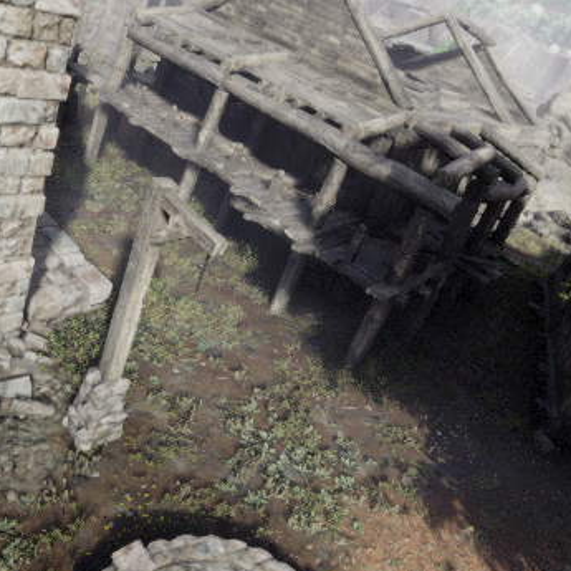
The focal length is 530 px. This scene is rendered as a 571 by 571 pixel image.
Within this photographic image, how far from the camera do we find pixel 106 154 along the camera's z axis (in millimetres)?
18898

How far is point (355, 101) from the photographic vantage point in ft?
44.7

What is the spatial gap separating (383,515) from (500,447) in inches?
161

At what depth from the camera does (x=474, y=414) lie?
13.3 meters

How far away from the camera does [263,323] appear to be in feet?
44.8

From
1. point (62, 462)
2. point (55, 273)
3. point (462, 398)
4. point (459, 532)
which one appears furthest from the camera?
point (462, 398)

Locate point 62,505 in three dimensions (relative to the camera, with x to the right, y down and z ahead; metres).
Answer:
(-3.31, 3.19, 8.07)

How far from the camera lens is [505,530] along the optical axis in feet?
34.9

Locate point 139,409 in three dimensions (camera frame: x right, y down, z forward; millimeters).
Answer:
(-2733, 2251, 10066)

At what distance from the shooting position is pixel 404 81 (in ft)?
73.6

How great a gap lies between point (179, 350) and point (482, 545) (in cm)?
677

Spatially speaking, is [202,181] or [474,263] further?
[202,181]

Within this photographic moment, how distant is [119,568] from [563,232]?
1019 inches

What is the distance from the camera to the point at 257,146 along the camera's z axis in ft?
52.2

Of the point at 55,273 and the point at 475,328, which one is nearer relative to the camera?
the point at 55,273

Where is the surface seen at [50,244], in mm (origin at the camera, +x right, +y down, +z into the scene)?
(-5587, -1023, 12249)

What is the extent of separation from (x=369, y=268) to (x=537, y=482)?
561 cm

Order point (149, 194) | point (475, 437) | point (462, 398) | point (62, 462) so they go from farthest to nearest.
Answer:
1. point (462, 398)
2. point (475, 437)
3. point (62, 462)
4. point (149, 194)

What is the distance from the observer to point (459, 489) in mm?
11108

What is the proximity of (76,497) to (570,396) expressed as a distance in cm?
1090

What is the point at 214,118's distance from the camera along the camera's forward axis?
46.4ft

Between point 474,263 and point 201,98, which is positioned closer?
point 474,263

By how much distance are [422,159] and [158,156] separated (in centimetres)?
946
